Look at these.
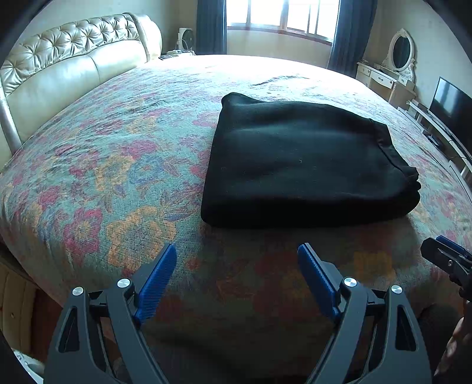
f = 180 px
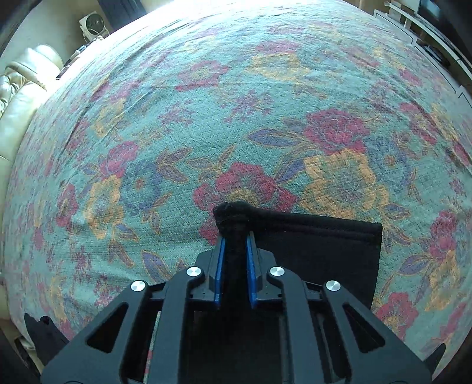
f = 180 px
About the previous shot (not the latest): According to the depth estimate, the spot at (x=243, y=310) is 12.8 centimeters from the camera.
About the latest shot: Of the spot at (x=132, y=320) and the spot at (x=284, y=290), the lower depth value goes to the spot at (x=132, y=320).
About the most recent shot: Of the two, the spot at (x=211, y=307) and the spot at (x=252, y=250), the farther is the spot at (x=252, y=250).
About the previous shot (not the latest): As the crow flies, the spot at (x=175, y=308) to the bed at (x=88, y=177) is 24.3 centimeters.
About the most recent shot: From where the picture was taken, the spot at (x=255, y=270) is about 8.2 centimeters away.
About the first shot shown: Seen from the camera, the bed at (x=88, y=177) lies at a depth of 21.7 centimeters.
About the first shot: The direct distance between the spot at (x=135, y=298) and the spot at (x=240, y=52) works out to 335.6 centimeters.
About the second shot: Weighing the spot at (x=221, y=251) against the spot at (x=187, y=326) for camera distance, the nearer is the spot at (x=187, y=326).
